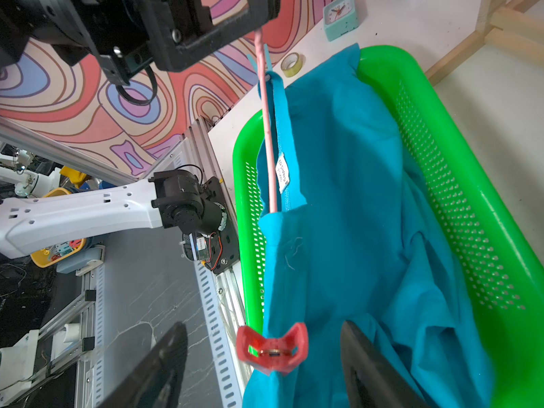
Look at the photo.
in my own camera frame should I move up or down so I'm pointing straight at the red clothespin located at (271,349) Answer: Down
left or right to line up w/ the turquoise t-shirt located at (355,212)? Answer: Right
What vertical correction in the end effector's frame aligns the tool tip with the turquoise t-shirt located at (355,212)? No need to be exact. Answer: Down: 5 cm
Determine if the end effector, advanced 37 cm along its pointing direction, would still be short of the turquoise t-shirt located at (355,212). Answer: Nope
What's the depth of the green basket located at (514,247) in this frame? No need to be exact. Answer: Around 18 cm
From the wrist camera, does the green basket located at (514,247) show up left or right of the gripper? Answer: Right
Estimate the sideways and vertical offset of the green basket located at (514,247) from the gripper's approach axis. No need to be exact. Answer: Right: 19 cm, down: 2 cm
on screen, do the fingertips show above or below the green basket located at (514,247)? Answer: Below
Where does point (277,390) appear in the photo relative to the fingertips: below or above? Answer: Below
